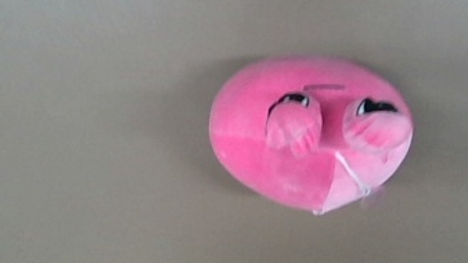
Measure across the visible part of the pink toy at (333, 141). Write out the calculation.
Actual size ≈ 18.1 cm
Opposite edges: (223, 86), (394, 171)
Apparent size = sqrt((394 - 223)^2 + (171 - 86)^2) = 191 px
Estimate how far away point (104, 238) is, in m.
0.603
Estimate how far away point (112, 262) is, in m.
0.608
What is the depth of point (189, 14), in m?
0.563
